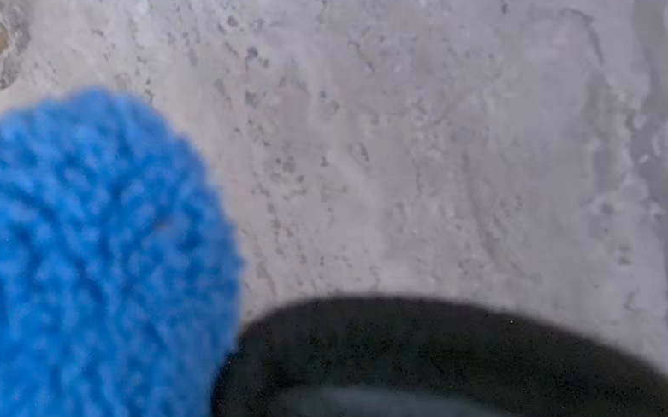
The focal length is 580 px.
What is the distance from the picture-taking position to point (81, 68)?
125mm

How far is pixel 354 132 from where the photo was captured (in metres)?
0.14

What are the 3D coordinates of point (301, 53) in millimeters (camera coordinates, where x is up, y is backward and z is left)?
(34, -141, 8)

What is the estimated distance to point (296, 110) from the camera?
0.14 metres

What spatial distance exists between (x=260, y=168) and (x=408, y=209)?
0.03 metres

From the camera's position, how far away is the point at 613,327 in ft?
0.51

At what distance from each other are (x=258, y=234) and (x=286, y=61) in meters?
0.04

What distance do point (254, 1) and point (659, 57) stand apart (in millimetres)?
90

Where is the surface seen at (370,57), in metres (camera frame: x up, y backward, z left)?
(0.032, -0.146, -0.006)

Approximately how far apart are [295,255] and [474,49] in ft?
0.20

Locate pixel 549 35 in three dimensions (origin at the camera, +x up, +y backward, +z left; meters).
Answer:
(0.036, -0.158, -0.044)

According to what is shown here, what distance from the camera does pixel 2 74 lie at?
0.12 metres

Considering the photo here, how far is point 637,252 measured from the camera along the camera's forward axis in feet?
0.52

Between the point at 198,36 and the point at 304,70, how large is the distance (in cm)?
2.5

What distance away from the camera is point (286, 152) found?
0.14m

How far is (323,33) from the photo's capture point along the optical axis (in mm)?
143

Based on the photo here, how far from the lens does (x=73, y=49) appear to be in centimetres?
12.5
